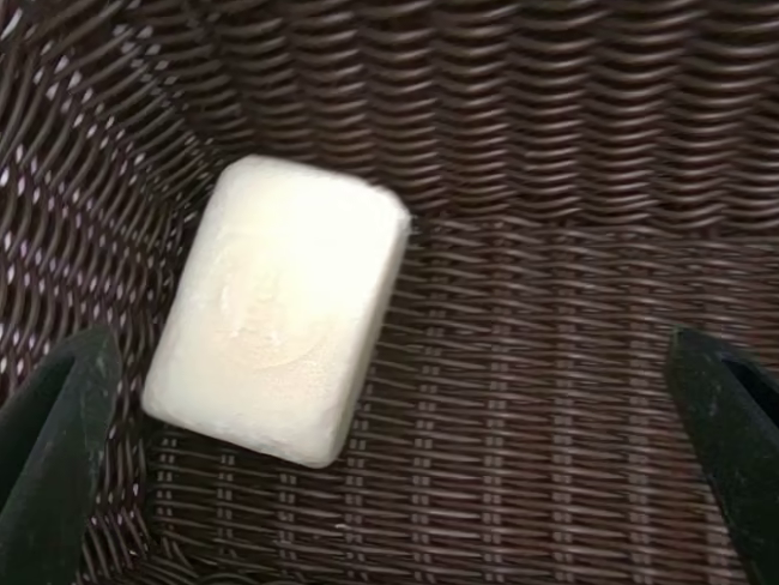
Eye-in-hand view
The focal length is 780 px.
Compared to 12 centimetres, is the soap bar wider?
No
i need the depth for the soap bar
23.5 centimetres
What is the distance between the camera and the dark brown basket?
20.8 centimetres
